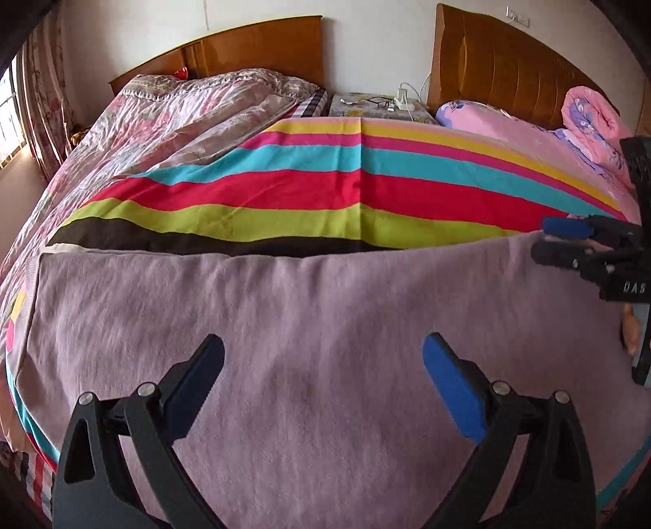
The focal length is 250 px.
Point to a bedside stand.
379,106
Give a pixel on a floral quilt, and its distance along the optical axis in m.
183,106, 0.867 m
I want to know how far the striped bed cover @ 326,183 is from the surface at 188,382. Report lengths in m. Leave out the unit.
0.216
